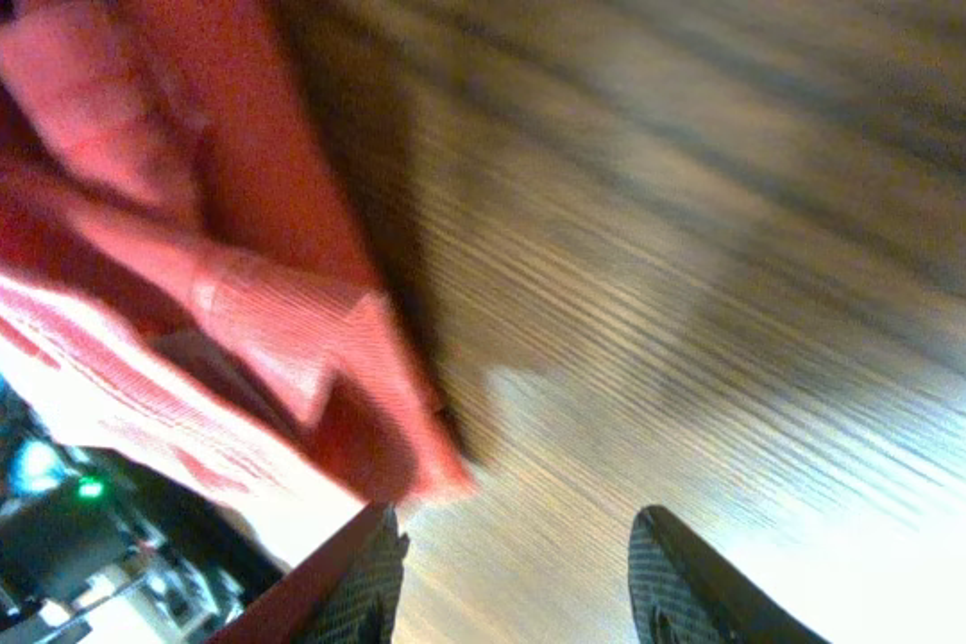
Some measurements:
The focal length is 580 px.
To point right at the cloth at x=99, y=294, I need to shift 8.9 centimeters left and 2.5 centimeters up.
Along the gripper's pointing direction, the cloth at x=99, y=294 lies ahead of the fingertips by 4.3 centimeters.
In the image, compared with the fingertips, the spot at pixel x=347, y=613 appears lower.
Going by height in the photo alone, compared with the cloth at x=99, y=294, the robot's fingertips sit lower.
